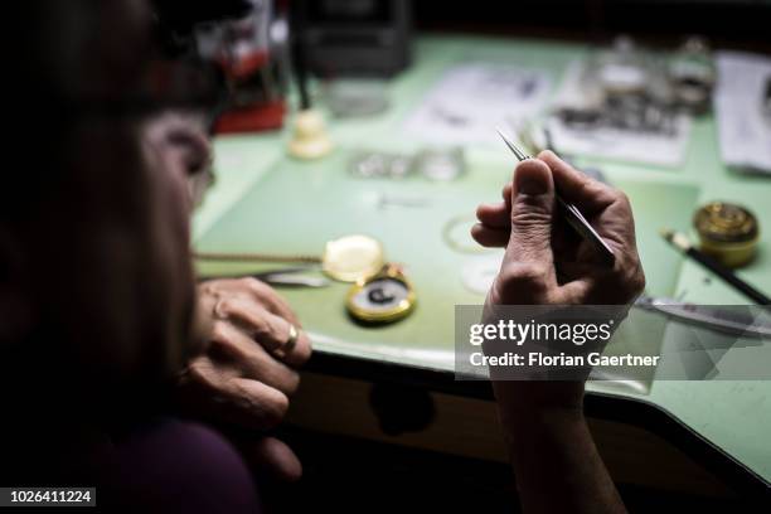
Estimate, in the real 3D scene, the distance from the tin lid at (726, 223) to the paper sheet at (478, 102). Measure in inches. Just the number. 15.3
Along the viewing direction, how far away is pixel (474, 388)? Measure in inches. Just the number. 25.0
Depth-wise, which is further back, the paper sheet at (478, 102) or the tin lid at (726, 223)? paper sheet
